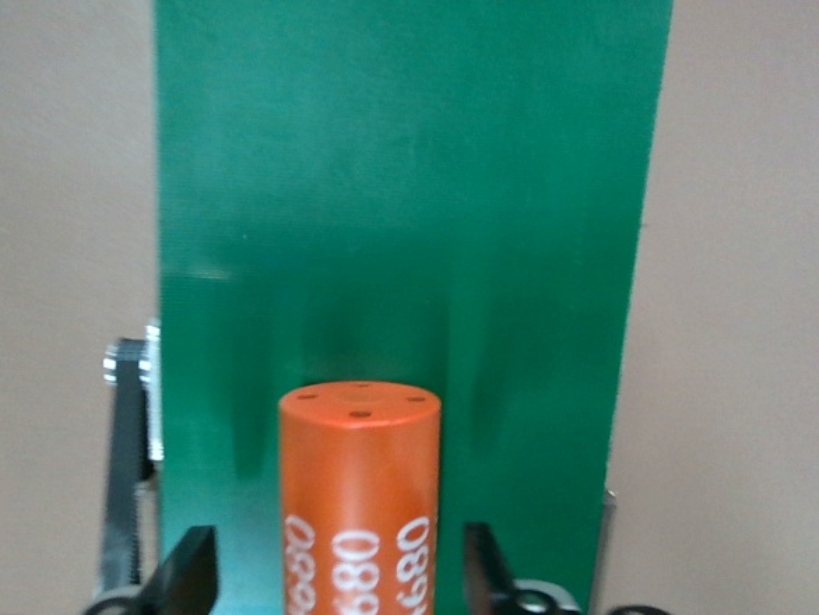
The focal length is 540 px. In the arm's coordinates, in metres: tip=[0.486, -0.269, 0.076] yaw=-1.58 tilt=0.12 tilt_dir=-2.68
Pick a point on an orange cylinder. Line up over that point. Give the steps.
Orange cylinder: pixel (361, 440)
Going straight down, the gripper lands at: (342, 546)
Gap right in the image ≈ 0.007 m
Gap up in the image ≈ 0.045 m
Image right, in the arm's axes = (cos(yaw), sin(yaw)) = (cos(-1.58), sin(-1.58)) = (-0.009, -1.000)
Image up, in the arm's axes = (-sin(yaw), cos(yaw)) = (1.000, -0.009)
Move = gap right * image right + gap up * image up = 0.007 * (-0.009, -1.000) + 0.045 * (1.000, -0.009) = (0.045, -0.007) m
New position = tip + move = (0.486, -0.269) + (0.045, -0.007) = (0.531, -0.276) m
Distance to move = sqrt(0.045^2 + (-0.007)^2) = 0.046 m
Already lined up (within 0.02 m)? 0.046 >= 0.02, so no
